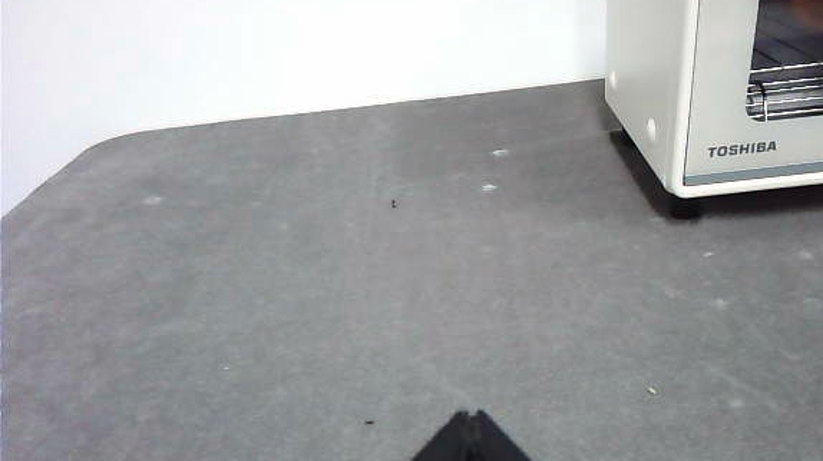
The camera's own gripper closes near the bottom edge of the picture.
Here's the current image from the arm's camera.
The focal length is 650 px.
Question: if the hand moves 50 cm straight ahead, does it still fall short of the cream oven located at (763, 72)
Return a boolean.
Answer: false

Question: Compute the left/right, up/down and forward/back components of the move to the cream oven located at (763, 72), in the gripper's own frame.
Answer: Shift 16.3 cm to the right, 6.3 cm up and 28.2 cm forward.

